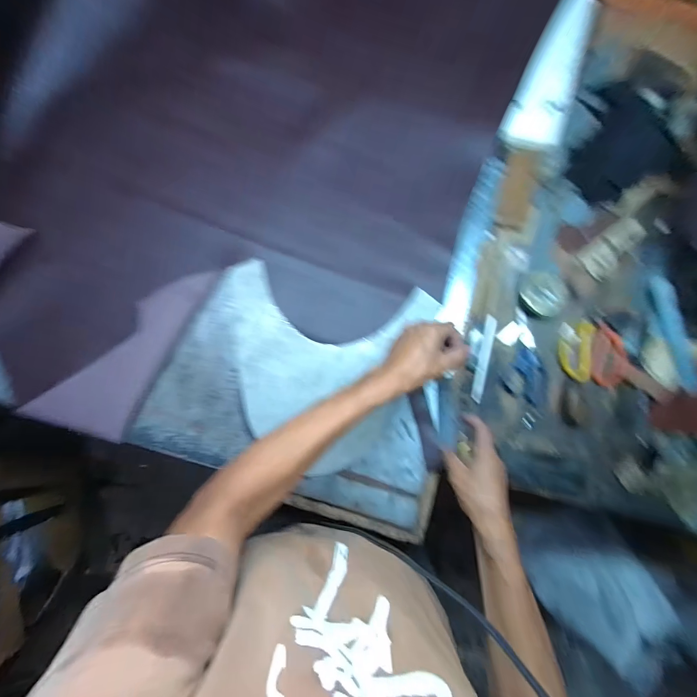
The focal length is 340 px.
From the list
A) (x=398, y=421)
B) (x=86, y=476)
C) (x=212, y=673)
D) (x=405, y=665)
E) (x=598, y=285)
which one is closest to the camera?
(x=212, y=673)

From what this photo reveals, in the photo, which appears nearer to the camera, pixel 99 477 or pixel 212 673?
pixel 212 673

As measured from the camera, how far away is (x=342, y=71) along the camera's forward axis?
0.574 m

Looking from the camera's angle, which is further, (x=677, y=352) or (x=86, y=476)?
(x=86, y=476)

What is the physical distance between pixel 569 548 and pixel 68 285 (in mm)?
1238

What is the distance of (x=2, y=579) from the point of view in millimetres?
1056

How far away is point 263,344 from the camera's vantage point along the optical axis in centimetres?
53.8

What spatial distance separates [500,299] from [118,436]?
0.646m

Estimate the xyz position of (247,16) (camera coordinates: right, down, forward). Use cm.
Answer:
(-16.5, -54.2, 56.7)

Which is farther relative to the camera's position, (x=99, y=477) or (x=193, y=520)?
(x=99, y=477)

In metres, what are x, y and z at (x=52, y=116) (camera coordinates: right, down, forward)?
(-0.461, -0.360, 0.536)

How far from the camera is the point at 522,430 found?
0.552 meters

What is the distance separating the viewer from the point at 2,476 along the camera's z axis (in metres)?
1.212

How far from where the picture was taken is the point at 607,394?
0.552 m

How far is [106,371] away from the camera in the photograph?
520 millimetres

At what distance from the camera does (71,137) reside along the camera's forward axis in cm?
54.1

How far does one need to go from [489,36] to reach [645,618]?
1.138 metres

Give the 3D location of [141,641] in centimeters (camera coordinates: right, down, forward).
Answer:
(-12.3, 17.4, 19.4)

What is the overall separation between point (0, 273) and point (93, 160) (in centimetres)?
22.8

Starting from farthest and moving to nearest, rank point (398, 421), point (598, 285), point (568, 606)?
point (568, 606) > point (598, 285) > point (398, 421)

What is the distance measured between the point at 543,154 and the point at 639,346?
370 millimetres

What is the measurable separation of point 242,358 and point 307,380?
0.109 metres

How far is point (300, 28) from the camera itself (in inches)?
22.50
